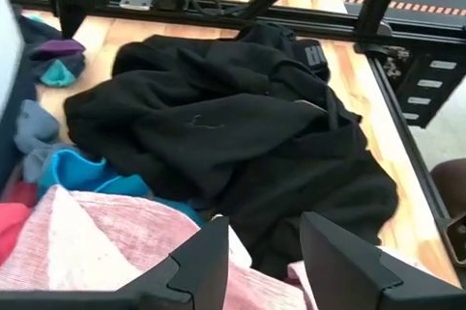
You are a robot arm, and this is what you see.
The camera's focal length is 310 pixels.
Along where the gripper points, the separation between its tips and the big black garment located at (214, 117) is 19 centimetres.
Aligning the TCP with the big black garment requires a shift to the left.
